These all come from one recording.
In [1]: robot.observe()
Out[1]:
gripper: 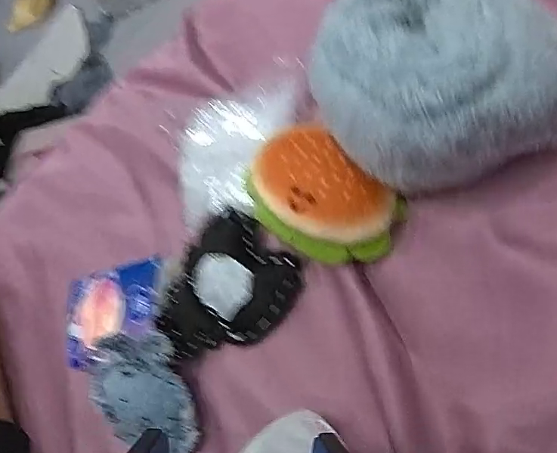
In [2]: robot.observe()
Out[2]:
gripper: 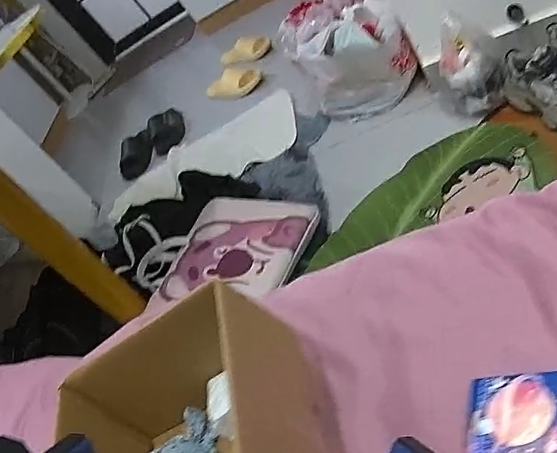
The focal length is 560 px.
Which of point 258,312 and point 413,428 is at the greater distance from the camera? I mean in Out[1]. point 258,312
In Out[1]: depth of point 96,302 about 0.279 m
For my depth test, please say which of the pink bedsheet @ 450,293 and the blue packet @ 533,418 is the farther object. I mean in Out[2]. the pink bedsheet
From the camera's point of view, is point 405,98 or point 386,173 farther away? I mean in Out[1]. point 386,173
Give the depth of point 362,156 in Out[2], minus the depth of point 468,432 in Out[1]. 1.116 m
